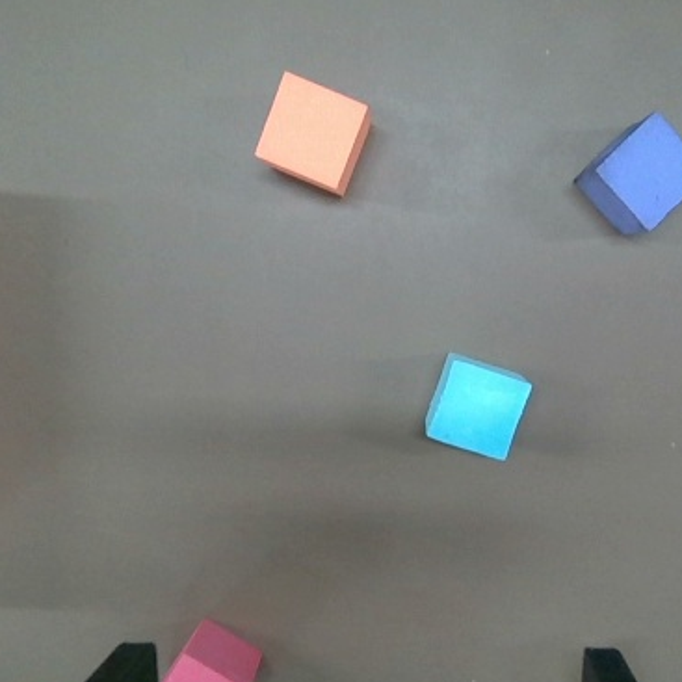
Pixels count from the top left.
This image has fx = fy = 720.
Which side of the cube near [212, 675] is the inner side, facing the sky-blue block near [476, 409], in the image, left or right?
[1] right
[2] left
1
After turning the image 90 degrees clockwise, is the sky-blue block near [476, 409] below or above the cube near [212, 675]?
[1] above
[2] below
2
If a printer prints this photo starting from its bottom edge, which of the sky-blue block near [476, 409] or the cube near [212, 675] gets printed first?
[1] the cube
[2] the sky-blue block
1
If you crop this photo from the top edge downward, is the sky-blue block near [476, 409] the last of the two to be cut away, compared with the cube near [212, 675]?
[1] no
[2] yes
1
